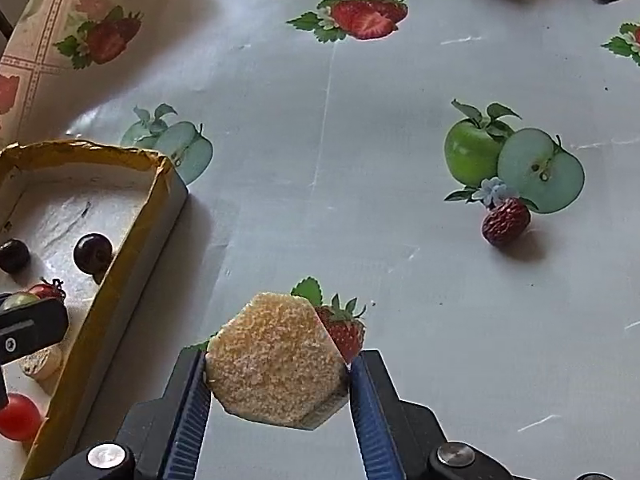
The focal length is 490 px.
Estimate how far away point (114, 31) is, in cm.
45.1
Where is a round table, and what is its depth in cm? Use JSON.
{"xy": [423, 134], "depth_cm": 30.7}
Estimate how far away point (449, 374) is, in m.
0.23
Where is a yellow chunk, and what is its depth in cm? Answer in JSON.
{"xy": [277, 371], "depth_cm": 11.6}
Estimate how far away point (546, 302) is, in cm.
23.0
